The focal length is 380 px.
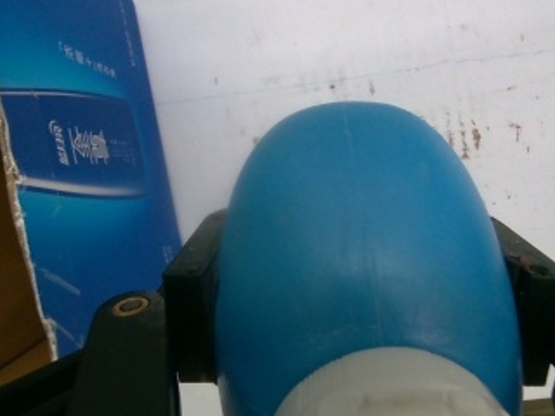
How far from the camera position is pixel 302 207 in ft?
0.24

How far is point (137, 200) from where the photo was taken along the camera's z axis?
26.5cm

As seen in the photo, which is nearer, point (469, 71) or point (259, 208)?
point (259, 208)

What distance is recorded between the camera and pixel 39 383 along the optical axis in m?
0.07

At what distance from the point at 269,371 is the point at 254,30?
0.29 m

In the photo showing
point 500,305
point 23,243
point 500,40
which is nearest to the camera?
point 500,305

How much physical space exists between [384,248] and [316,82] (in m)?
0.26

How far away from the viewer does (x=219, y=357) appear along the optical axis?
75 millimetres

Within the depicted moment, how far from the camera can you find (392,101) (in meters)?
0.30

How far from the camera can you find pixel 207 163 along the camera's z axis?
321 millimetres

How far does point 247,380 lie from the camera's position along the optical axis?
2.68 inches

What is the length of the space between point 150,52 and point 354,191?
11.59 inches

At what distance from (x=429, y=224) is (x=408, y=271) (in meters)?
0.01

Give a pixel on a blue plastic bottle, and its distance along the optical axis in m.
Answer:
[359,215], 0.071 m

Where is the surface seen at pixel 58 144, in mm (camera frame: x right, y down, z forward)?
(-106, -31, 192)

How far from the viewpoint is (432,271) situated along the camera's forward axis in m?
0.07

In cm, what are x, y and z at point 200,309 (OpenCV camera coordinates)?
(-1.5, 2.0, 7.6)

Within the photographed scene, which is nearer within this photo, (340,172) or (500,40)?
(340,172)
